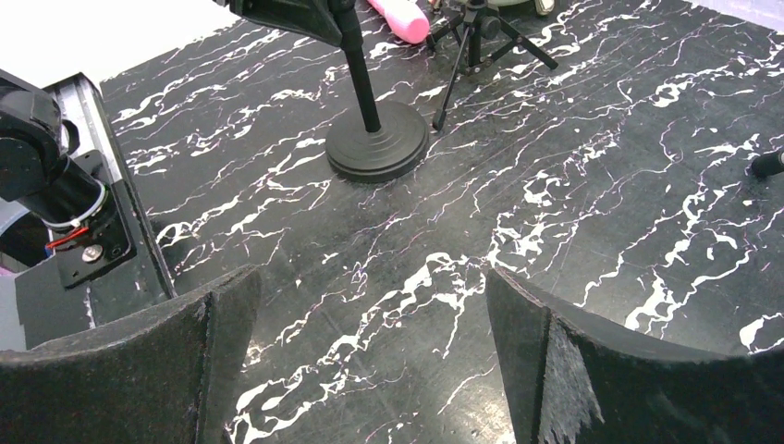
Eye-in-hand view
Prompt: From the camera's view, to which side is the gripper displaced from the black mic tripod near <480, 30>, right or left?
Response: left

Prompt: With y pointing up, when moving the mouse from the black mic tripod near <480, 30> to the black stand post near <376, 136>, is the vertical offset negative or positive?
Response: negative

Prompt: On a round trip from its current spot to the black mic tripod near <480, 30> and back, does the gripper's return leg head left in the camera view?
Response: yes

